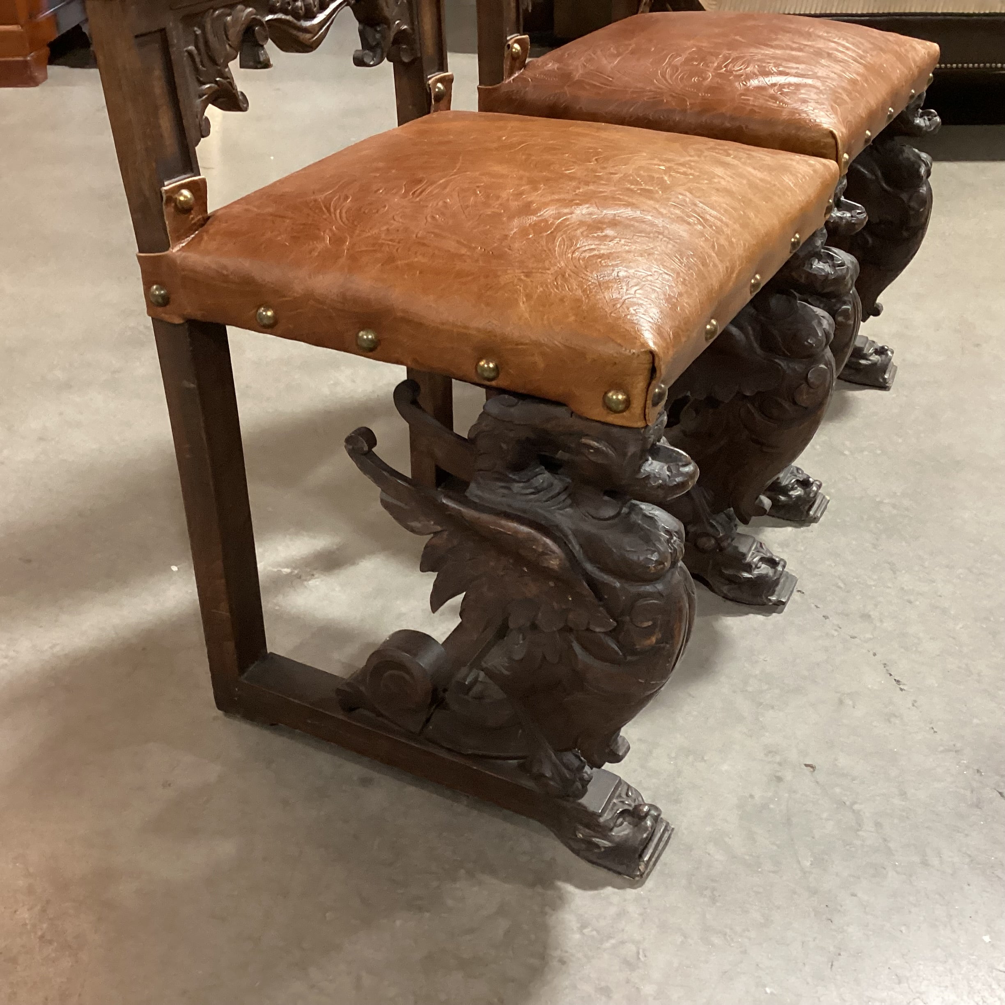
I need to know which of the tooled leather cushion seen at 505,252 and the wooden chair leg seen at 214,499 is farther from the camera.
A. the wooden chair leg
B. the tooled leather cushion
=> A.
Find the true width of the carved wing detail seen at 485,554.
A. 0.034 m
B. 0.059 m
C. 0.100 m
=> C.
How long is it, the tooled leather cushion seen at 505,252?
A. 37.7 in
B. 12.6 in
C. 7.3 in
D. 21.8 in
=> D.
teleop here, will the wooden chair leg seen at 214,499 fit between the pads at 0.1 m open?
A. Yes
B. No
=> A.
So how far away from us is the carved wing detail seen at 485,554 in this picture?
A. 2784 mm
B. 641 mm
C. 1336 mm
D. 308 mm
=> C.
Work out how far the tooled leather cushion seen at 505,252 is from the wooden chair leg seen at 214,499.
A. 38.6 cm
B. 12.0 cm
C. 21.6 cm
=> A.
